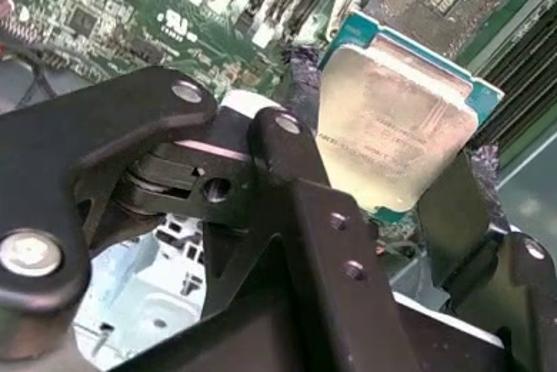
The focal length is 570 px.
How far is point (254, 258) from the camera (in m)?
0.09
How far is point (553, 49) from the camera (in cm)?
26.7
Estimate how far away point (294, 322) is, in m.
0.07
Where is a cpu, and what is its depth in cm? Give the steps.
Location: (396, 128)
Edge pixels: (321, 82), (450, 160)
Span in pixels = √((450 - 321)² + (160 - 82)²) = 151 px
Real span ≈ 4.0 cm
Depth = focal length × real span / span in pixels = 570 × 4.0 / 151 = 15.1 cm
